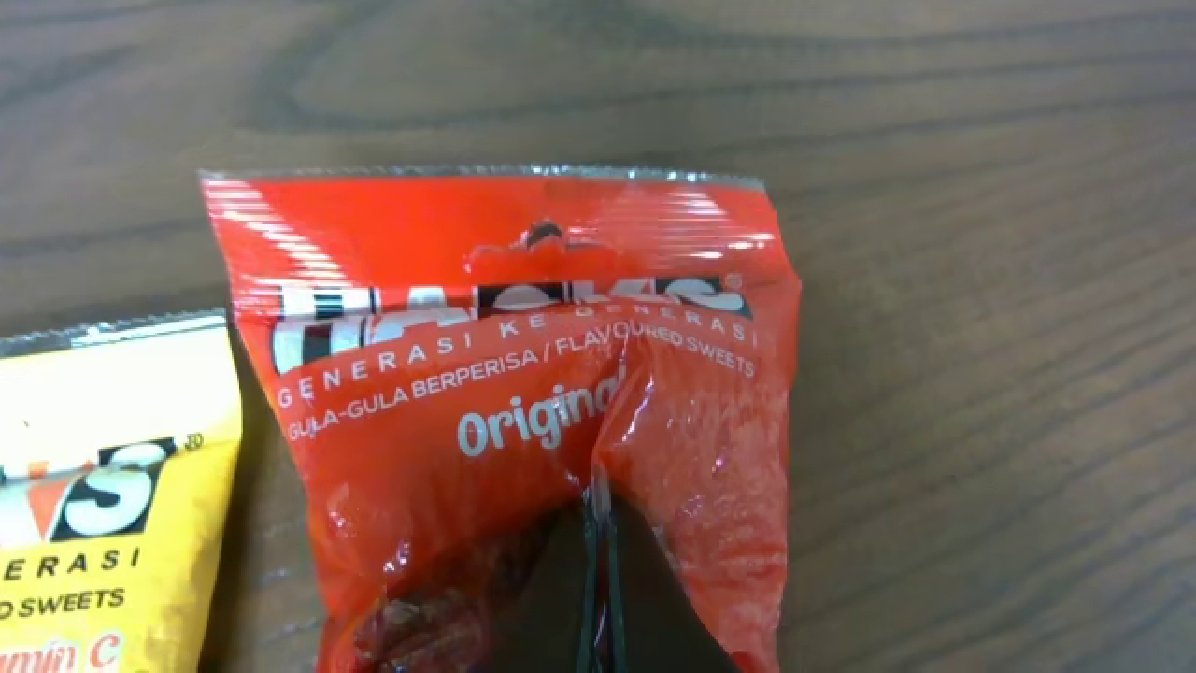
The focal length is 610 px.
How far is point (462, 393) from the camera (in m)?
0.108
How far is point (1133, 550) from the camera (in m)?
0.129
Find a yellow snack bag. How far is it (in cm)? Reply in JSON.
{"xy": [118, 391], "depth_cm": 12.0}
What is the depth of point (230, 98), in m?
0.167
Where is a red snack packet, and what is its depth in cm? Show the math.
Position in the image: (516, 324)
Edge pixels: (279, 418), (785, 418)
Apparent size = 785 - 279 = 506 px
Physical size: about 9.3 cm
Depth = focal length * physical size / apparent size = 610 * 9.3 / 506 = 11.2 cm
